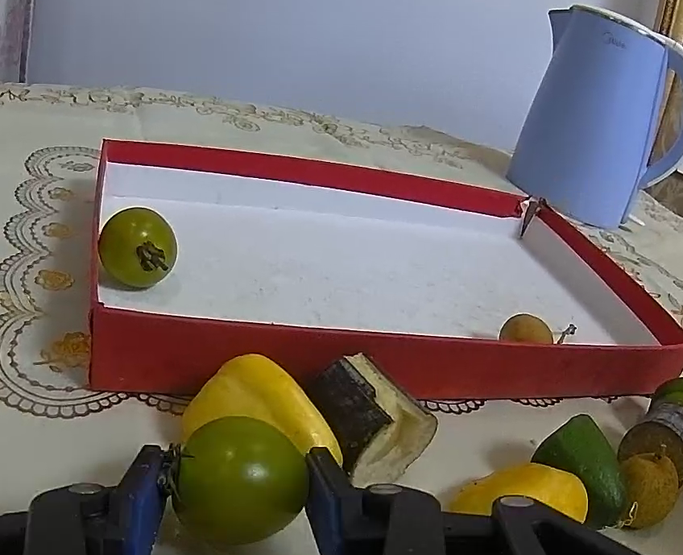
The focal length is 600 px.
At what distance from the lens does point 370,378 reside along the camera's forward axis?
0.19m

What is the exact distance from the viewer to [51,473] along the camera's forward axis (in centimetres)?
15.5

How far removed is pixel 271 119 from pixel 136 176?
0.934 feet

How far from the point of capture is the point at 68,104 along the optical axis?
1.599ft

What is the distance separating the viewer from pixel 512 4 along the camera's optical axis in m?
1.10

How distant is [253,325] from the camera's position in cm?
19.5

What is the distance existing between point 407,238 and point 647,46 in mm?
406

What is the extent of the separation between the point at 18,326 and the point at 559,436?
21.0 centimetres

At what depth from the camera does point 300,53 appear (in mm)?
1167

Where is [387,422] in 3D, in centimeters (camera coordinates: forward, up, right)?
(17.8, -4.3, 1.5)

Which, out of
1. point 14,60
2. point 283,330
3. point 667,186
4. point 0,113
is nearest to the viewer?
point 283,330

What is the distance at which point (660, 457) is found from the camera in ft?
0.69

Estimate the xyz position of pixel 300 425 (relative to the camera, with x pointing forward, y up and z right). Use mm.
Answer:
(170, -43, -11)

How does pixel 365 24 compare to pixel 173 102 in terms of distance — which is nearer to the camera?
pixel 173 102

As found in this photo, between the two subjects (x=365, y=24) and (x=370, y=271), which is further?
(x=365, y=24)

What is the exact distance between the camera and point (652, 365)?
0.29 metres

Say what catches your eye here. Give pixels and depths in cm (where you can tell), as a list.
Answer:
- green tomato (241, 479): 12.6 cm
- red tray (390, 362)
- small tan round fruit (525, 330)
- green wedge (583, 453): 20.1 cm
- small brownish round fruit (647, 490): 20.1 cm

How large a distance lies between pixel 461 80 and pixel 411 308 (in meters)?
0.98
